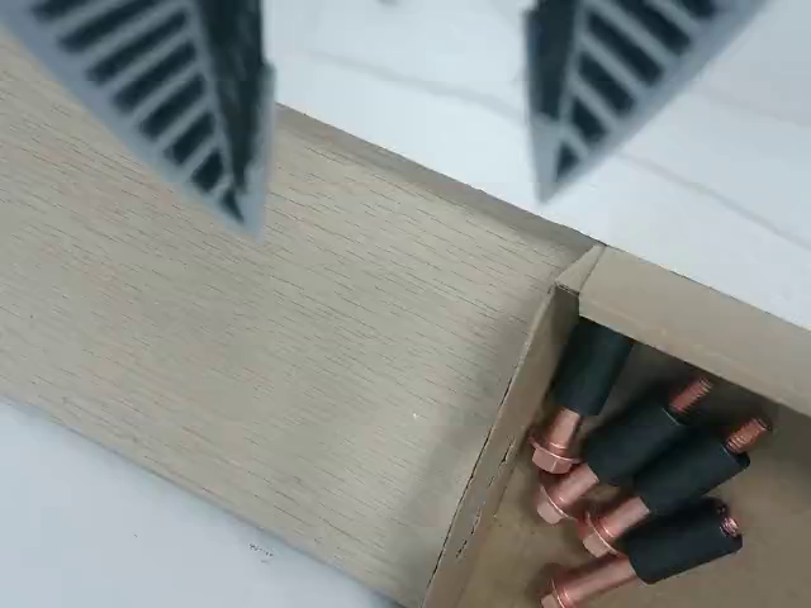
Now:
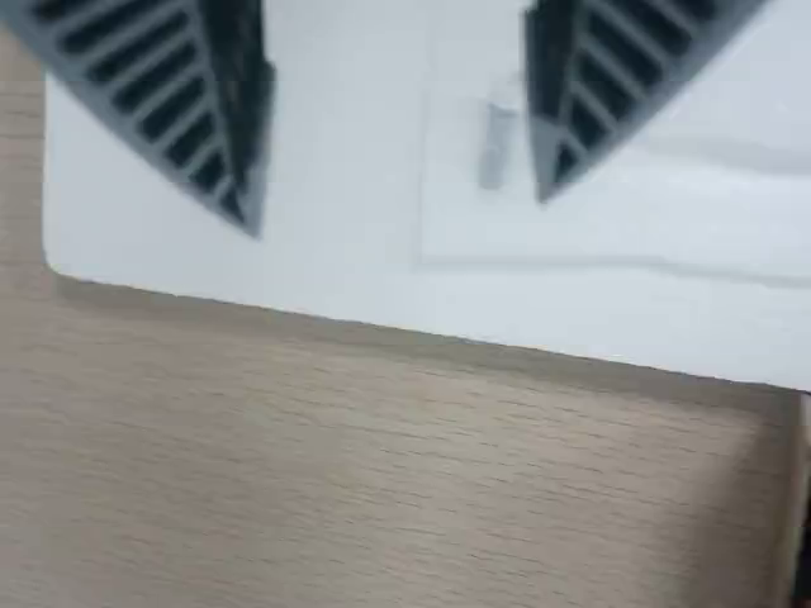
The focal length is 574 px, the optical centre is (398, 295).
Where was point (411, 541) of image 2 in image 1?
out of view
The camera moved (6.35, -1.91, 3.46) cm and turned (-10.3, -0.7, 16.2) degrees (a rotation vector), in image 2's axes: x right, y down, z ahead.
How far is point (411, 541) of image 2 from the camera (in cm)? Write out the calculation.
Match in image 1: out of view, so can't triangulate
Estimated depth ≈ 27.3 cm
